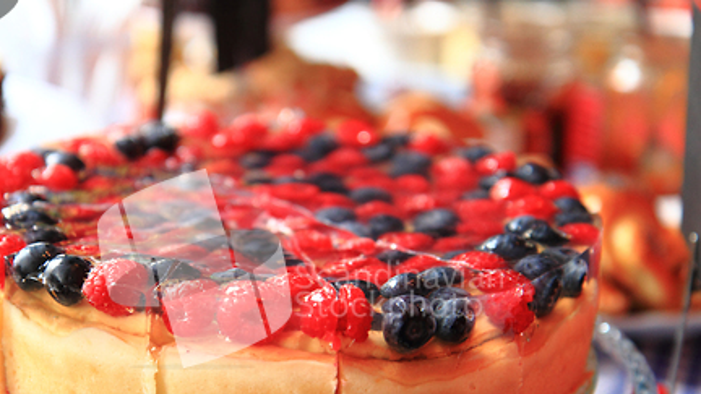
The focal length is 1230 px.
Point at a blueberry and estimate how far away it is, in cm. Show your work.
Pixel: (508, 247)
Edge pixels: (479, 245), (536, 248)
Apparent size = √((536 - 479)² + (248 - 245)²) = 57 px
Actual size ≈ 2.1 cm
Distance = focal length × actual size / apparent size = 1230 × 2.1 / 57 = 45.3 cm
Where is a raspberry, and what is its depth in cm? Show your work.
Pixel: (253, 310)
Edge pixels: (219, 323), (289, 295)
Apparent size = √((289 - 219)² + (323 - 295)²) = 75 px
Actual size ≈ 2.5 cm
Distance = focal length × actual size / apparent size = 1230 × 2.5 / 75 = 41.0 cm
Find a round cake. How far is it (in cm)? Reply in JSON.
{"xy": [278, 292], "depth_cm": 41.3}
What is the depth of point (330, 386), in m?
0.419
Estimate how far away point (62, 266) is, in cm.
42.1
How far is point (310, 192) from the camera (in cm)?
53.1
